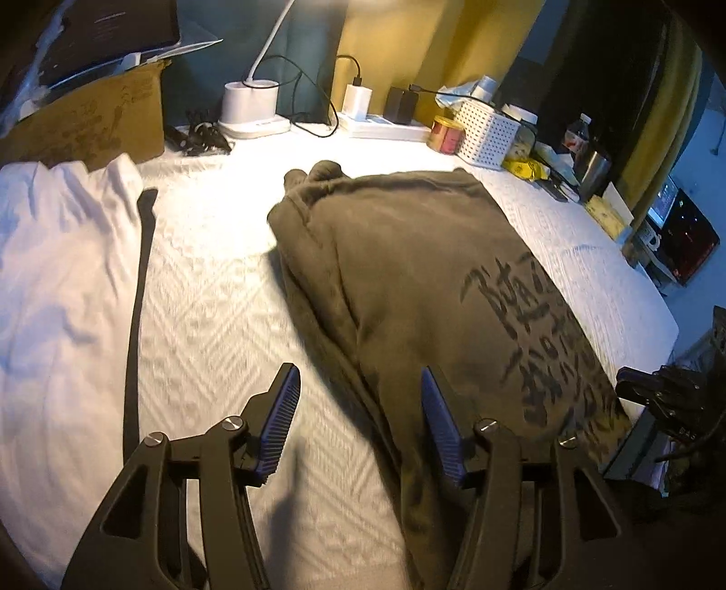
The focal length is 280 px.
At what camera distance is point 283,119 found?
0.368 m

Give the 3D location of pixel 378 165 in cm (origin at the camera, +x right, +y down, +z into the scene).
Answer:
(2.5, -17.7, 34.0)

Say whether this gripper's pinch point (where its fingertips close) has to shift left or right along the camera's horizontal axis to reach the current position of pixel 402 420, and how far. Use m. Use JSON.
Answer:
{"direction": "right", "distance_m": 0.021}

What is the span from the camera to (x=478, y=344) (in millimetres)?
165

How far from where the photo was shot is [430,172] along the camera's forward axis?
29.7cm

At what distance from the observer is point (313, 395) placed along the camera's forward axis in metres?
0.142

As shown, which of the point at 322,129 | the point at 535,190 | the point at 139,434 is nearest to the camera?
the point at 139,434

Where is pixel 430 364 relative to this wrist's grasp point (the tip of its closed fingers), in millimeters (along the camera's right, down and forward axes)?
(39, 1, 16)

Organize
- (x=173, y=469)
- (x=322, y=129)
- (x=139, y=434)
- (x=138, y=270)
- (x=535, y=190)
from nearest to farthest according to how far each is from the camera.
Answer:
1. (x=173, y=469)
2. (x=139, y=434)
3. (x=138, y=270)
4. (x=322, y=129)
5. (x=535, y=190)

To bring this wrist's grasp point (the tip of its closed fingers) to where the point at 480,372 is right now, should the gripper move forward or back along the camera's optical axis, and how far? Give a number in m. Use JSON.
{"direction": "forward", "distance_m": 0.023}

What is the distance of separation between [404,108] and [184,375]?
0.496 m

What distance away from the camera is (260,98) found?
318 mm

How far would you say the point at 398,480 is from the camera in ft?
0.404

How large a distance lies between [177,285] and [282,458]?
0.128 m

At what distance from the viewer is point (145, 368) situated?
12.0cm

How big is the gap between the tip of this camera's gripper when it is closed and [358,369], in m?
0.015

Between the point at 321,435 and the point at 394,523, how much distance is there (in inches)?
2.45

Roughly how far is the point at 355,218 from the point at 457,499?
19.8 cm

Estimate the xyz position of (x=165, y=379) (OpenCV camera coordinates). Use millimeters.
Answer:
(-107, 44, 121)

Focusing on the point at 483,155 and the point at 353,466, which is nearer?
the point at 353,466

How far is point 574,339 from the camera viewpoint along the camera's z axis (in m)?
0.202

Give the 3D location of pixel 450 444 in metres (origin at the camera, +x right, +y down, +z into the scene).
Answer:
(0.028, 0.045, 0.076)

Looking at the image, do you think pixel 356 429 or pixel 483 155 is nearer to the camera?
pixel 356 429

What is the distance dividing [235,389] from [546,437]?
0.188 m

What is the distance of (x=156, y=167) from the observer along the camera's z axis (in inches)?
8.79

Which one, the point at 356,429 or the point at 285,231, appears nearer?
the point at 356,429

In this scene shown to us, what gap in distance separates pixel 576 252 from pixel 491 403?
0.362 m
